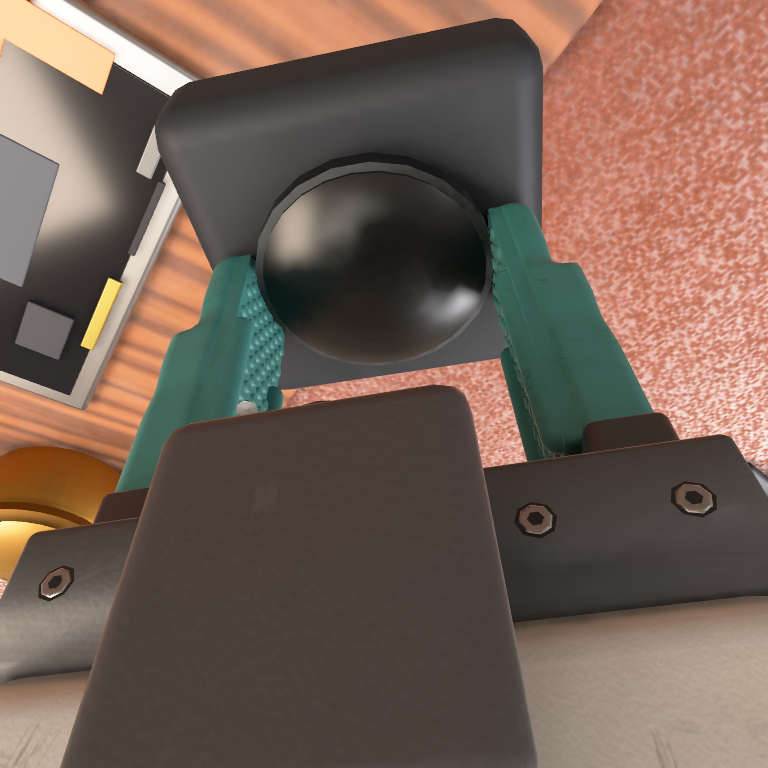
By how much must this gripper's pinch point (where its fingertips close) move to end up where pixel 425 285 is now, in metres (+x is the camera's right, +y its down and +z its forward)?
(0.012, 0.005, -0.014)

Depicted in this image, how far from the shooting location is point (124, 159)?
0.944 feet

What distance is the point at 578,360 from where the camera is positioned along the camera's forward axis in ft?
0.32

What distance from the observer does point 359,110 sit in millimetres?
127

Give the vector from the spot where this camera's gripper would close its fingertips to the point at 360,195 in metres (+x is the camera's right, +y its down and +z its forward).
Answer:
(-0.004, -0.013, -0.027)

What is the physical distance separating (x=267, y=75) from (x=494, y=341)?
0.301ft

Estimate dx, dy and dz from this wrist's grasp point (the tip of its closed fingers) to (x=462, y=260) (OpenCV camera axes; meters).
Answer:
(0.020, -0.001, -0.016)

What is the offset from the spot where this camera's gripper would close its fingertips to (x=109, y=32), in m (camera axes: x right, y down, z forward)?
(-0.117, -0.123, 0.096)

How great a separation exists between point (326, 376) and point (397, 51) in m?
0.09

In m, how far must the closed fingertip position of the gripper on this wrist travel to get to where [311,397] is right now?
0.29

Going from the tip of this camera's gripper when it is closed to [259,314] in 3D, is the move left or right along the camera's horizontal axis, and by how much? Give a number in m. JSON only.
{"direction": "left", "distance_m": 0.030}

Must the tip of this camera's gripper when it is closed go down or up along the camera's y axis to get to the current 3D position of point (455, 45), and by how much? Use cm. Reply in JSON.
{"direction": "up", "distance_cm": 4.4}

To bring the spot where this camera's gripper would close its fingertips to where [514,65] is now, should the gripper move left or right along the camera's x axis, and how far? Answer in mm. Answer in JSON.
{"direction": "right", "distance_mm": 29}

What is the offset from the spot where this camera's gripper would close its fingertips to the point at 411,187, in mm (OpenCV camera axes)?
(8, -15, -26)

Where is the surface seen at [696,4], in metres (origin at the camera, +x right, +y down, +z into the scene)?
(0.145, -0.176, 0.271)

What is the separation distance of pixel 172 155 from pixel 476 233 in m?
0.07

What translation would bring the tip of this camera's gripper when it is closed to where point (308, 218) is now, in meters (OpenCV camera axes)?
(-0.015, -0.009, -0.023)

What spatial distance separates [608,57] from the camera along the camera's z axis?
0.28 m

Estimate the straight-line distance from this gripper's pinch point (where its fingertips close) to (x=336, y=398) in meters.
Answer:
0.29

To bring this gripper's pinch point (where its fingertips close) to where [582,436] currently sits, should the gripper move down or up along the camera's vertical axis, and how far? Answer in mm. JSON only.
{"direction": "down", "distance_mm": 37}
